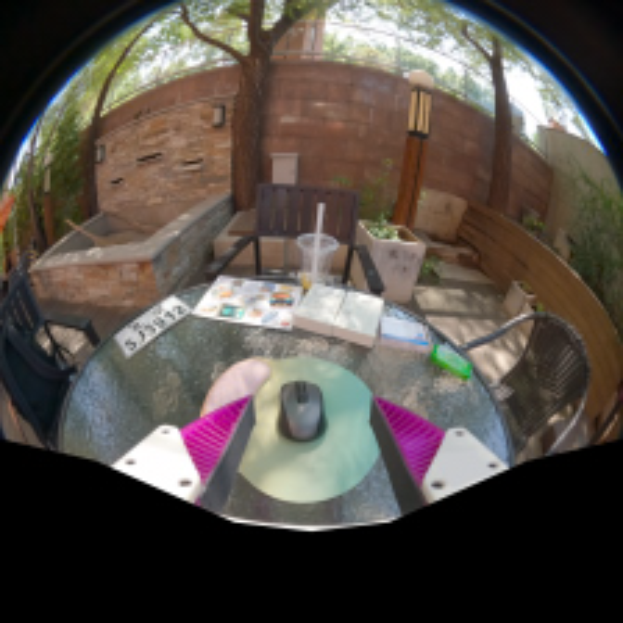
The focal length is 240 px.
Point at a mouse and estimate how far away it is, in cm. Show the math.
Position in the image: (301, 407)
Edge pixels: (279, 411), (324, 411)
Apparent size = 324 − 279 = 45 px
Actual size ≈ 5.7 cm
Distance from the camera = focal length × actual size / apparent size = 240 × 5.7 / 45 = 30.4 cm
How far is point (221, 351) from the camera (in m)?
0.391
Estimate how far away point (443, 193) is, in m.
2.798
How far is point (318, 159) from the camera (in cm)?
273.3
